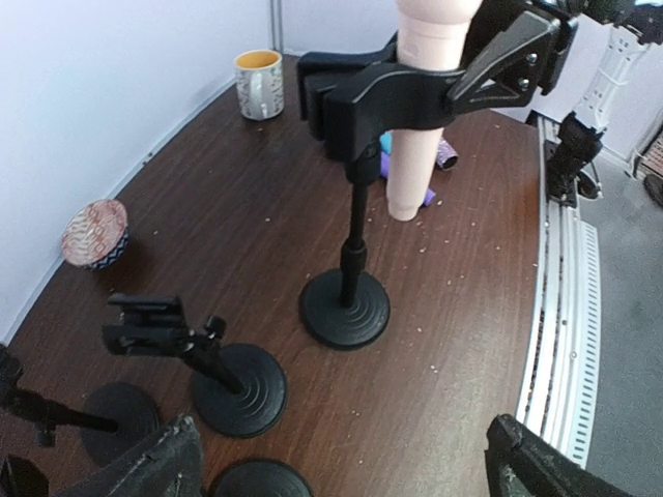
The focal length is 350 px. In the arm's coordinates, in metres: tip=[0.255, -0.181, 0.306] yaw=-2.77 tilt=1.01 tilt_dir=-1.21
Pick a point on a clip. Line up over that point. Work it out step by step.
Clip: at (347, 98)
Where the gripper would land: (336, 456)
Error right in the picture ~ 0.001 m
Error up in the picture ~ 0.125 m
Picture right, in the arm's axes = (cos(yaw), sin(yaw)) = (cos(-2.77), sin(-2.77)) = (-0.932, -0.363)
Picture up, in the arm's axes = (-sin(yaw), cos(yaw)) = (0.363, -0.932)
Move = error right * picture right + error up * picture up = 0.001 * (-0.932, -0.363) + 0.125 * (0.363, -0.932) = (0.044, -0.117) m
Goal = tip + move = (0.255, -0.181) + (0.044, -0.117) = (0.299, -0.298) m
Length of the move = sqrt(0.044**2 + (-0.117)**2) = 0.125 m
Lined up before moving (within 0.02 m)? 0.125 >= 0.02, so no
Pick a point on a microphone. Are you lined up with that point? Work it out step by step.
Microphone: at (413, 166)
Where the gripper would land: (336, 456)
Error right in the picture ~ 0.042 m
Error up in the picture ~ 0.148 m
Picture right, in the arm's axes = (cos(yaw), sin(yaw)) = (cos(-2.77), sin(-2.77)) = (-0.932, -0.363)
Picture up, in the arm's axes = (-sin(yaw), cos(yaw)) = (0.363, -0.932)
Move = error right * picture right + error up * picture up = 0.042 * (-0.932, -0.363) + 0.148 * (0.363, -0.932) = (0.015, -0.153) m
Goal = tip + move = (0.255, -0.181) + (0.015, -0.153) = (0.270, -0.334) m
Length of the move = sqrt(0.015**2 + (-0.153)**2) = 0.154 m
Lined up (within 0.02 m)? 0.154 >= 0.02, so no
